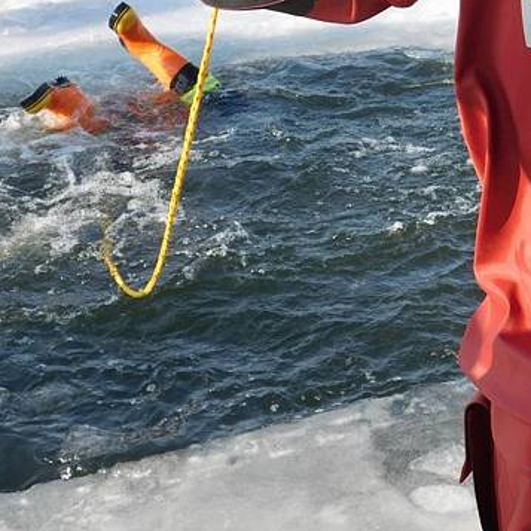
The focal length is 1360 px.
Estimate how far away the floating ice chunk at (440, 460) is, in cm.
311.5
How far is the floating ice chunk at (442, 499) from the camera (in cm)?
298.8
